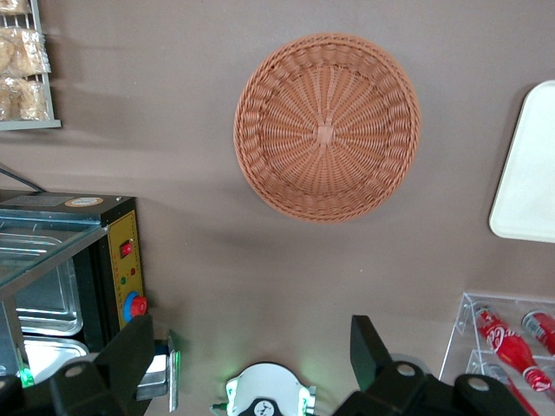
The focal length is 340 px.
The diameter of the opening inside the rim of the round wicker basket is 274 mm.
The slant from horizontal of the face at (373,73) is 54°.
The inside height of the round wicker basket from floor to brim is 50 mm.
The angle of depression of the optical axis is 72°.
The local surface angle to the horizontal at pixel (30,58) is 11°.
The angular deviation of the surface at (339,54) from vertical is 34°.
